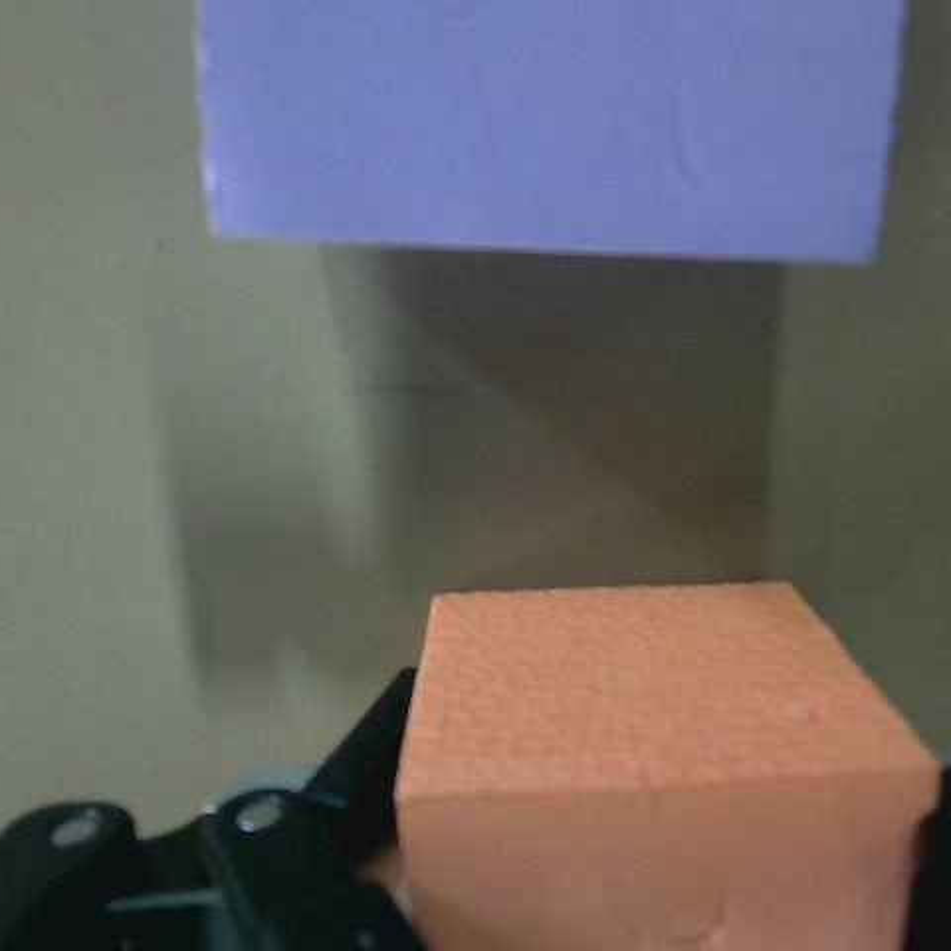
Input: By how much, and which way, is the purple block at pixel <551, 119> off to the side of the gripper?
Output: left by 1.0 cm
